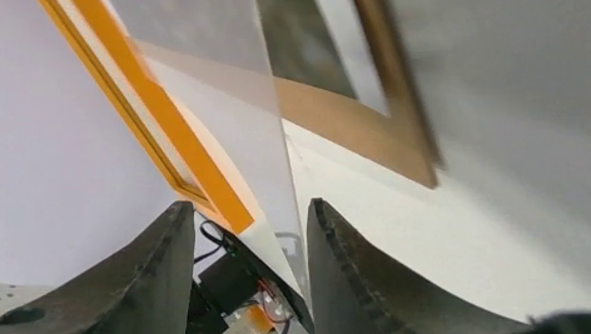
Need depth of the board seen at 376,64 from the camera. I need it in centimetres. 13.7 cm
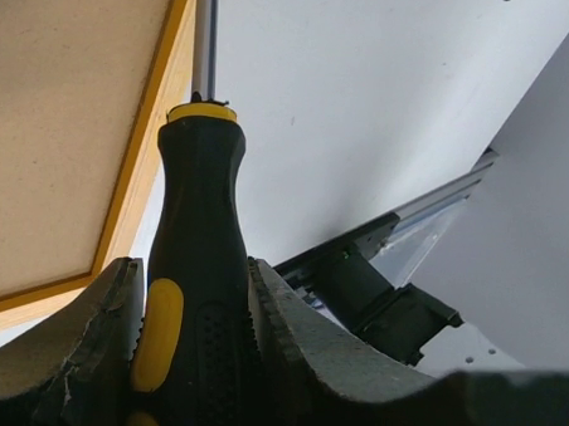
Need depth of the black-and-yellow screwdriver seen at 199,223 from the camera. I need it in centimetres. 12.2 cm
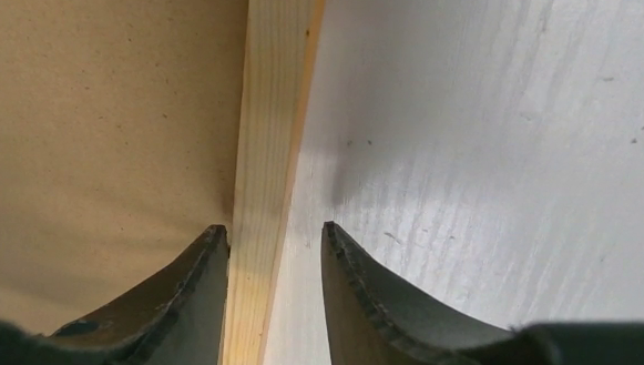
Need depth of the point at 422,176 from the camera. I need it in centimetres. 14.2 cm
